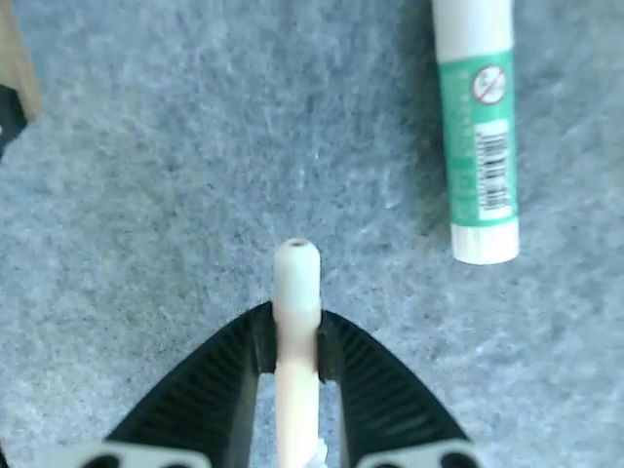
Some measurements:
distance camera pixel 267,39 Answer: 126 mm
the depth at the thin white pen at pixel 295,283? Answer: 108 mm
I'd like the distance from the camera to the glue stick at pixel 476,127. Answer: 121 mm
